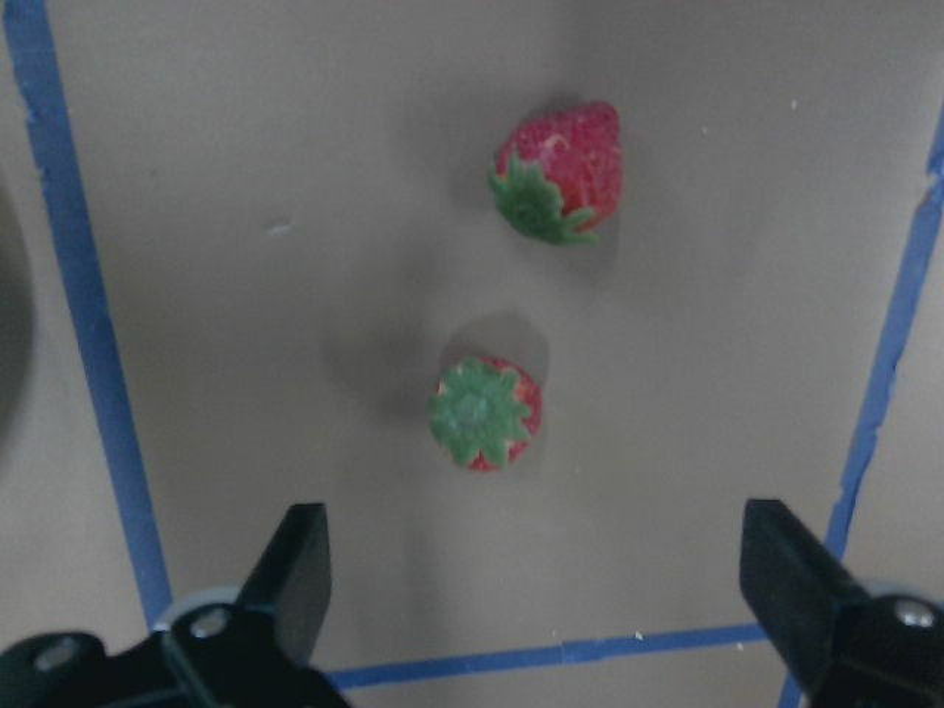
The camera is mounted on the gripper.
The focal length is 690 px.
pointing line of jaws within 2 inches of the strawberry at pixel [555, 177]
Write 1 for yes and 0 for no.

0

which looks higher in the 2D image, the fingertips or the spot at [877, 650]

the fingertips

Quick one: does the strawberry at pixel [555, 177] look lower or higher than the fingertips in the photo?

higher

